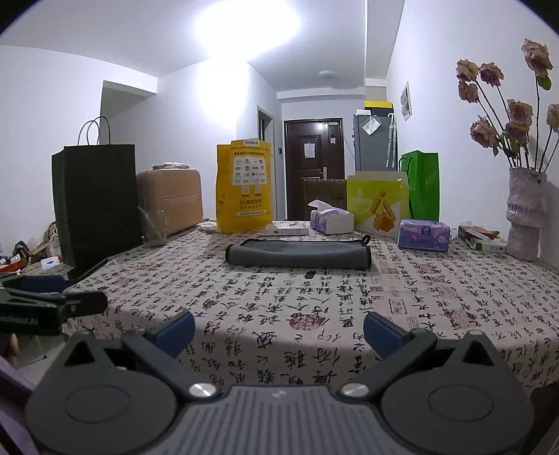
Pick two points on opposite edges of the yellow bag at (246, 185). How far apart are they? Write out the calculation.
Physical size ≈ 19.0 cm
Edges: (215, 186), (271, 185)
Apparent size = √((271 - 215)² + (186 - 185)²) = 56 px
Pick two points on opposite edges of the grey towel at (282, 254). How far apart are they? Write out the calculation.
Physical size ≈ 28.8 cm
Edges: (225, 256), (370, 252)
Apparent size = √((370 - 225)² + (256 - 252)²) = 145 px
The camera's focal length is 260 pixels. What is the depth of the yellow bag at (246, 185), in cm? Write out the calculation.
Distance = focal length · physical size / apparent size = 260 · 19.0 / 56 = 88.2 cm
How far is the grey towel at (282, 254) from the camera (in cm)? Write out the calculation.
Distance = focal length · physical size / apparent size = 260 · 28.8 / 145 = 51.6 cm
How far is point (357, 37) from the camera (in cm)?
224.5
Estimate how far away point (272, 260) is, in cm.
51.0
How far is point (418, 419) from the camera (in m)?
0.041
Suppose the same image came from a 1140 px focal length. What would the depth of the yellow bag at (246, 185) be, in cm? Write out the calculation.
Distance = focal length · physical size / apparent size = 1140 · 19.0 / 56 = 386.8 cm
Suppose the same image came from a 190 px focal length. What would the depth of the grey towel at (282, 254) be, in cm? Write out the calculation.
Distance = focal length · physical size / apparent size = 190 · 28.8 / 145 = 37.7 cm
